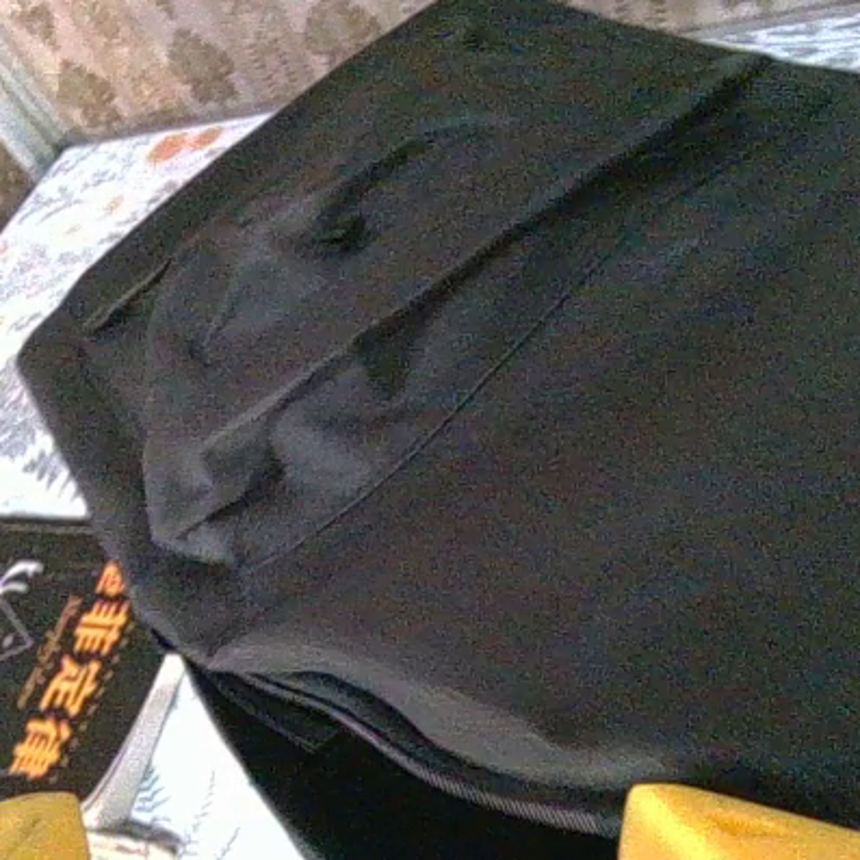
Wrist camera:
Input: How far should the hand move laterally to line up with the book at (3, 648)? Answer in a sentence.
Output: In the left-right direction, the book at (3, 648) is displaced from the claw by 6.6 in to the left.
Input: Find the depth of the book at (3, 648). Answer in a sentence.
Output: The distance between the camera and the book at (3, 648) comes out to 16.5 in.
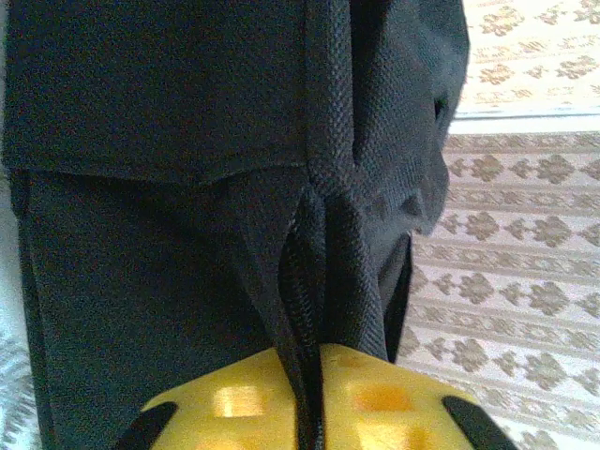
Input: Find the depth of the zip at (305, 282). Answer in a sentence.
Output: The distance between the camera and the zip at (305, 282) comes out to 3.1 in.
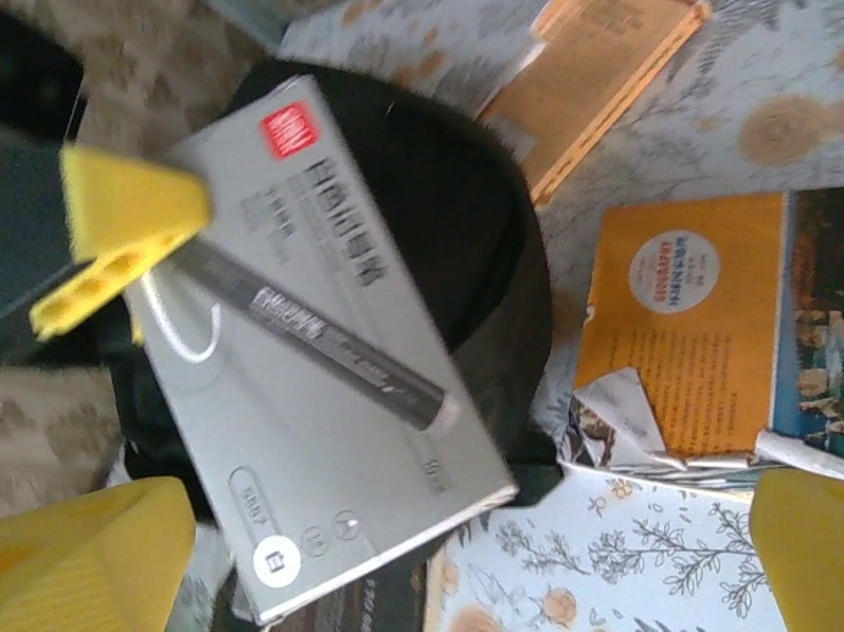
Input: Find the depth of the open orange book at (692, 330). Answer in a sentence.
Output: The distance between the camera and the open orange book at (692, 330) comes out to 11.7 in.
